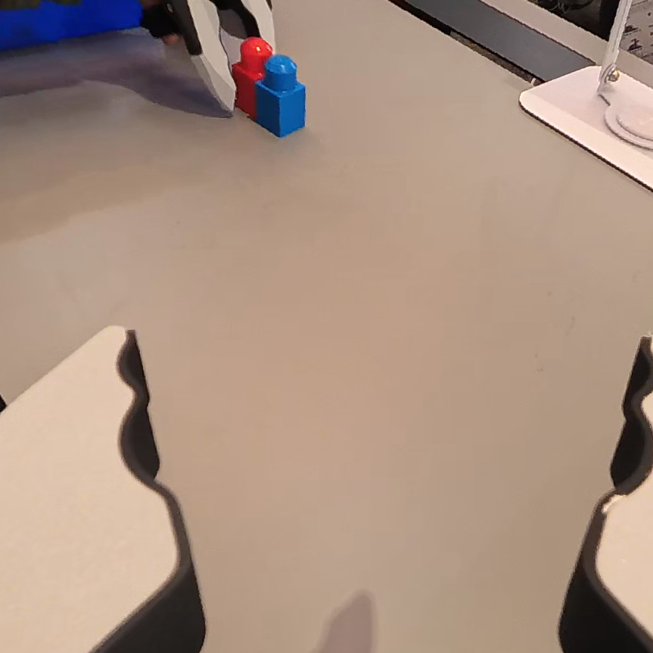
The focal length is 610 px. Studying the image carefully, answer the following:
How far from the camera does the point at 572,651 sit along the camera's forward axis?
0.07 metres

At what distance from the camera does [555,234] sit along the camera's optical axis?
48.6cm

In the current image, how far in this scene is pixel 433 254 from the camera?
461 mm

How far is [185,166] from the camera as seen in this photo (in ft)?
1.69

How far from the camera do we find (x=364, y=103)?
23.81 inches

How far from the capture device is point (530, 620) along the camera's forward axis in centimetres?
28.3

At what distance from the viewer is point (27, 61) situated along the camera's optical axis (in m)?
0.61

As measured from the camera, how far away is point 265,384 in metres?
0.37

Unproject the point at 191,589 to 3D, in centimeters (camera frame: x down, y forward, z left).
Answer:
(3.2, 7.3, 1.6)

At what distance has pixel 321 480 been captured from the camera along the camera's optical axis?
332mm

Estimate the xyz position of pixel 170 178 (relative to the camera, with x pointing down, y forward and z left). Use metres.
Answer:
(-0.114, 0.506, 0.119)
